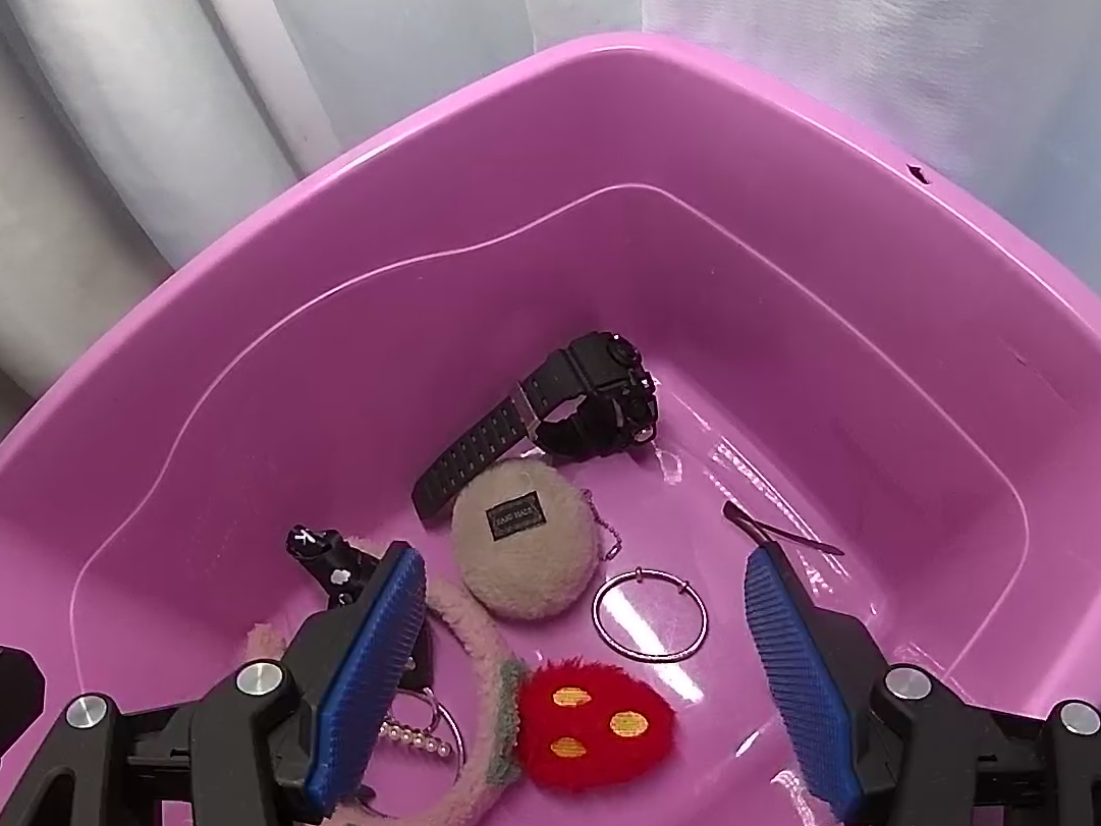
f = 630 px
Input: closer one? the pink plastic basin @ (1092, 370) / the beige fuzzy pouch @ (521, 553)
Output: Closer: the pink plastic basin
Input: Along the viewing direction, how far away is the black watch @ (562, 410)?
Output: Estimated at 28.1 cm.
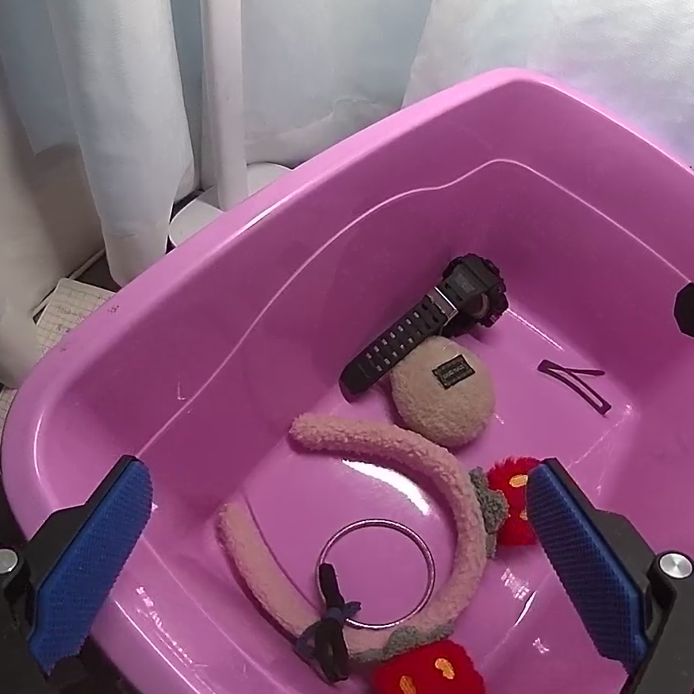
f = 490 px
Input: closer one? the round beige fleece pouch @ (443, 404) / the pink plastic basin @ (86, 400)
Output: Closer: the pink plastic basin
Input: Along the viewing direction, how far away is the thin purple hair clip @ (574, 384)?
Output: Estimated at 34.9 cm.
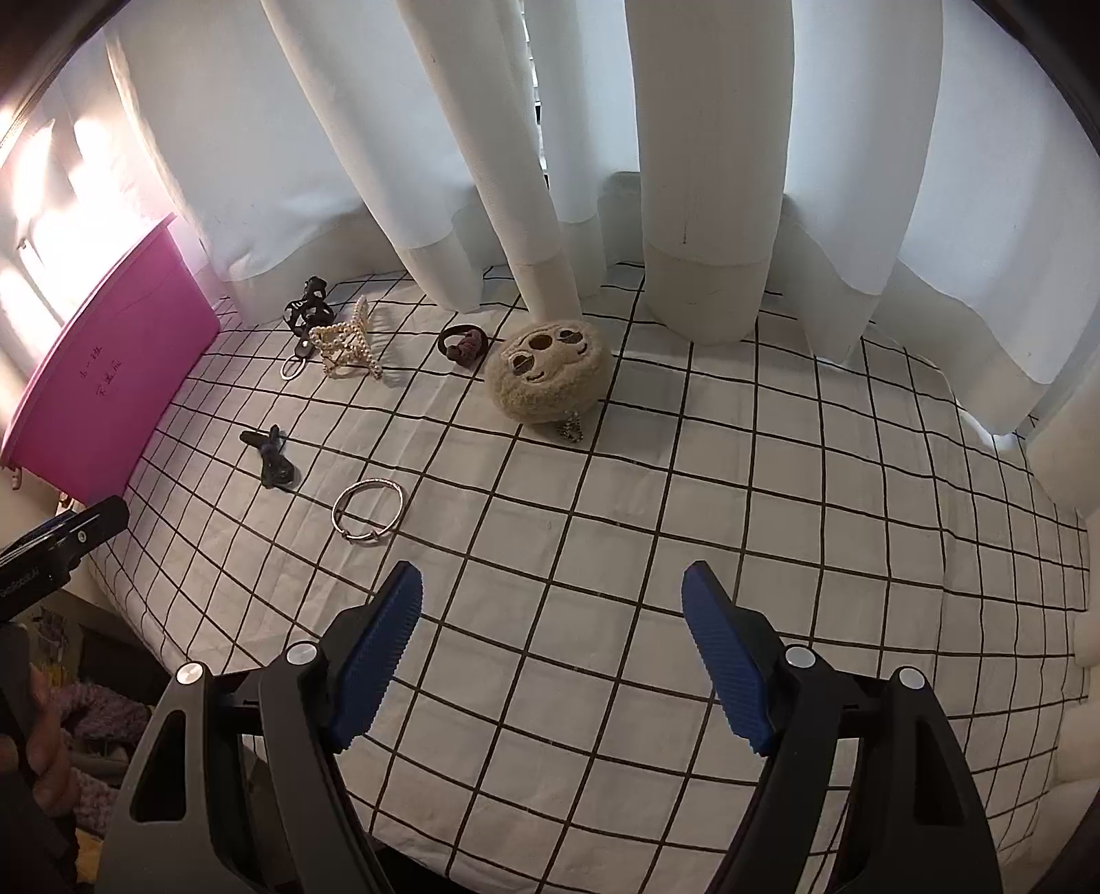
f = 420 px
Input: Along the viewing direction, how far away is the table @ (686, 549)?
Output: Estimated at 20.7 cm.
